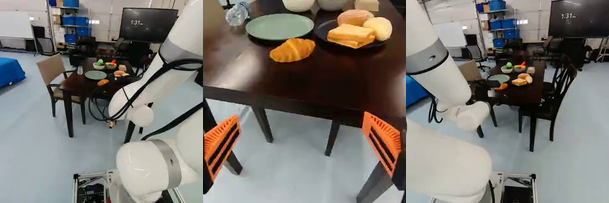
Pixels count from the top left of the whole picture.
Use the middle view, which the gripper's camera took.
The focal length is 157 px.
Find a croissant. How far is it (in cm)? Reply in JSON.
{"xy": [292, 50], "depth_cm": 42.1}
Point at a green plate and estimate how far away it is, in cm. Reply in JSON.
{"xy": [280, 27], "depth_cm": 60.5}
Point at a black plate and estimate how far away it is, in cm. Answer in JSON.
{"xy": [325, 25], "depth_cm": 60.6}
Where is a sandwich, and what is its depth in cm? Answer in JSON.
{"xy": [351, 35], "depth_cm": 45.0}
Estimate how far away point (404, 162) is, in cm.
11.1
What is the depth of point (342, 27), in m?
0.51
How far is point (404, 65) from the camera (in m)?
0.42
